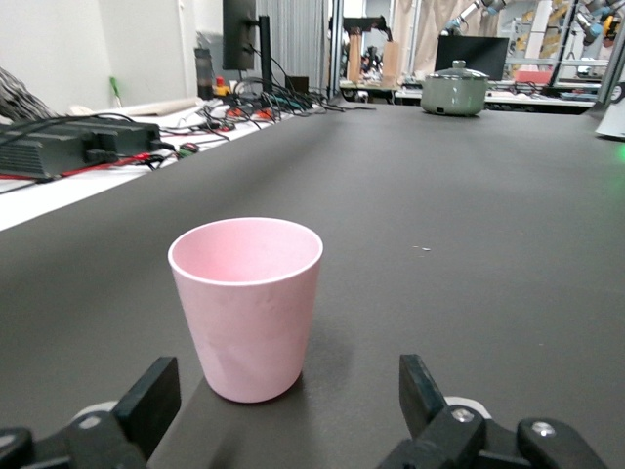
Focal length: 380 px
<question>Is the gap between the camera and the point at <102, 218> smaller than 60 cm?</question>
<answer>Yes.</answer>
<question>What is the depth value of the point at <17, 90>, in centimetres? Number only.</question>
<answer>136</answer>
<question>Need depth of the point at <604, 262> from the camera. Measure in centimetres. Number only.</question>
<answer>36</answer>
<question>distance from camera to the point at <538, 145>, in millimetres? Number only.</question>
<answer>949</answer>
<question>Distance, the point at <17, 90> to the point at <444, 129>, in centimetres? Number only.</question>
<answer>150</answer>
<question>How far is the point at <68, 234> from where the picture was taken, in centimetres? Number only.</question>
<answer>39</answer>
